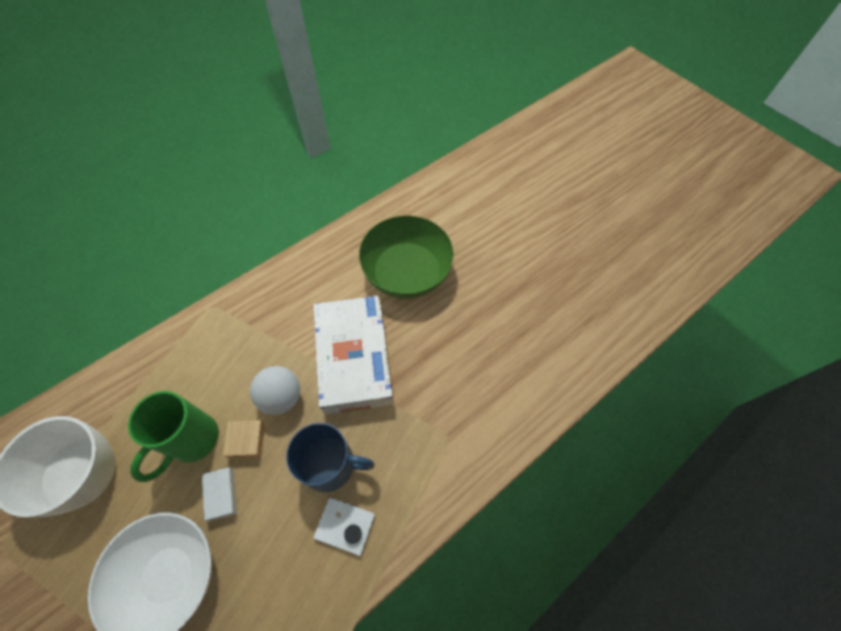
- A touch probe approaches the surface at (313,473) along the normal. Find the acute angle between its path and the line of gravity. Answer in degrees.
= 1
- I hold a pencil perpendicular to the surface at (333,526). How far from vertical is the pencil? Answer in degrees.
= 0
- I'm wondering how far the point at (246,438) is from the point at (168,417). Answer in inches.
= 4
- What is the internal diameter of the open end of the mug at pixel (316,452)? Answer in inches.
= 3
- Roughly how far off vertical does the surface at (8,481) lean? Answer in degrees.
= 6
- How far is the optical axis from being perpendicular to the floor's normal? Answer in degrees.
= 62
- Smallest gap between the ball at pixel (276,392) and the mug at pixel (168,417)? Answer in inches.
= 2
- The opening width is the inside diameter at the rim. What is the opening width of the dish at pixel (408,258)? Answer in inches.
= 6
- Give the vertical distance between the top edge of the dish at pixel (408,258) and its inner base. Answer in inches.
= 2
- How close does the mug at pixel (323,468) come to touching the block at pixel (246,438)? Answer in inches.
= 2
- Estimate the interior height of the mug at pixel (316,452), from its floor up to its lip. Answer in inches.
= 3
